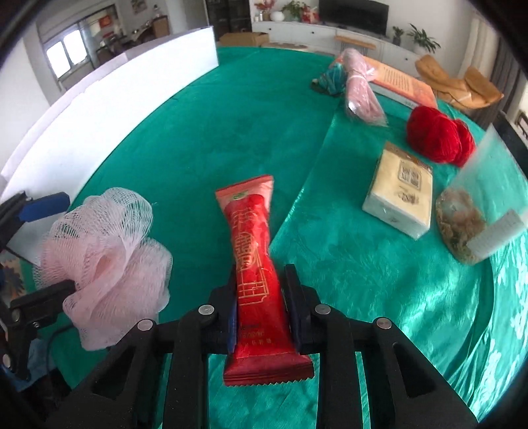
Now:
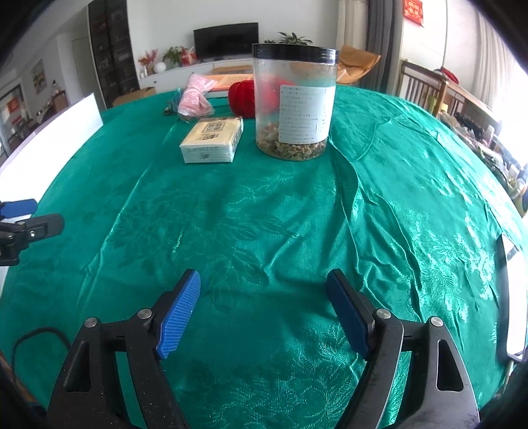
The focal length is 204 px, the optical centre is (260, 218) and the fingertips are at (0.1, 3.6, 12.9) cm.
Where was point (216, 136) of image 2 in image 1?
[416, 202]
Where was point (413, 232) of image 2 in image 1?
out of view
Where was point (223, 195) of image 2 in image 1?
[403, 299]
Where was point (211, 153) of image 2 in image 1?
[404, 222]
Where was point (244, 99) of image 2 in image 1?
[434, 139]
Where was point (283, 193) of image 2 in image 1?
[445, 312]
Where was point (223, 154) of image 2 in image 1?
[414, 232]
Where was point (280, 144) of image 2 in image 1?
[464, 245]
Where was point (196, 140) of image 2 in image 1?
[394, 194]
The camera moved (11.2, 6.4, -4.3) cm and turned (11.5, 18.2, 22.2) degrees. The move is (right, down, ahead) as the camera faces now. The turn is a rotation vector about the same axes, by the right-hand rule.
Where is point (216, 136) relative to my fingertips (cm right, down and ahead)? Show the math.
Match in image 1: (416, 202)
Lens distortion: too large to triangulate
Depth by eye ~ 19.5 cm
Right of the camera ~ -4.6 cm
Down from the camera ~ -8.5 cm
Offset = (right, down, depth) - fingertips = (-4.6, -8.5, 19.5) - (0.1, 3.6, 12.9) = (-4.7, -12.1, 6.6) cm
Between the fingers? no
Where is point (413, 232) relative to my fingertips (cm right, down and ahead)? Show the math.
Match in image 1: out of view, so can't triangulate
Depth by eye ~ 13.9 cm
Right of the camera ~ 13.1 cm
Down from the camera ~ 1.2 cm
Offset = (right, down, depth) - fingertips = (13.1, 1.2, 13.9) - (0.1, 3.6, 12.9) = (13.0, -2.4, 1.0) cm
Between the fingers? no
